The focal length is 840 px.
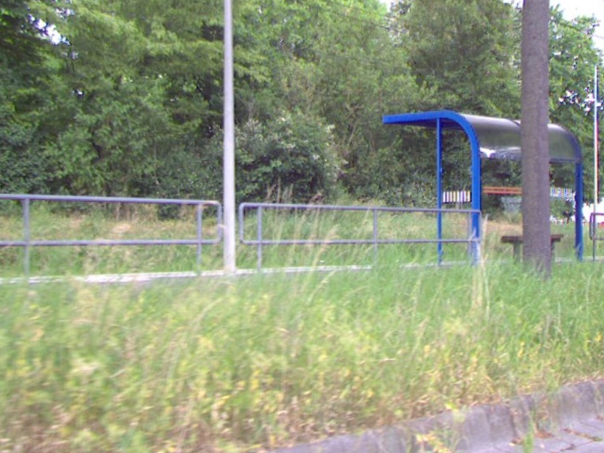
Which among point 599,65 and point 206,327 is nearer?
point 206,327

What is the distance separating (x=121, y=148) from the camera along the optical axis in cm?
2272

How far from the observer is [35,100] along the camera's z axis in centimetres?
2201

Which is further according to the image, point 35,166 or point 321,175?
point 321,175

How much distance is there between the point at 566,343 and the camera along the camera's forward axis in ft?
20.7

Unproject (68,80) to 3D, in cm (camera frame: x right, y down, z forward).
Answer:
(-622, -374, 2219)

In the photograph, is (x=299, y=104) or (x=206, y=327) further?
(x=299, y=104)

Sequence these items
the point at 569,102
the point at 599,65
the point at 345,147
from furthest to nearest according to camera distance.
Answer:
the point at 569,102, the point at 599,65, the point at 345,147

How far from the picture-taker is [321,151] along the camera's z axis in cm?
2636

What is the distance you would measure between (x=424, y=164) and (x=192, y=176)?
36.3ft

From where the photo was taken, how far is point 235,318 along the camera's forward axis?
5.06m

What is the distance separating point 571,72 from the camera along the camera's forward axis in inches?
1604

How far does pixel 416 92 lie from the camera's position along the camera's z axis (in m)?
30.1

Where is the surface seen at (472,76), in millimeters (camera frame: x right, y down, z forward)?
(6664, -5660, 32818)

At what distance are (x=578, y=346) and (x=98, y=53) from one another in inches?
834

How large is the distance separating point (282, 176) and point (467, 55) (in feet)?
32.5

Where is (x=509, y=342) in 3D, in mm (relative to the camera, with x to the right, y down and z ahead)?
(1522, 813, 6152)

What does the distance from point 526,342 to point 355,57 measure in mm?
24266

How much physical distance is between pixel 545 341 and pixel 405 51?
27394mm

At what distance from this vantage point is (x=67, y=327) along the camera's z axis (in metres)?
4.05

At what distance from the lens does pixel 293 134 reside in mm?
25598

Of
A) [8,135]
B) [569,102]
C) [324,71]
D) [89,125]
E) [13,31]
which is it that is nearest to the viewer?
[8,135]

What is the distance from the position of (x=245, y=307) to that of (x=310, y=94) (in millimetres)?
24977
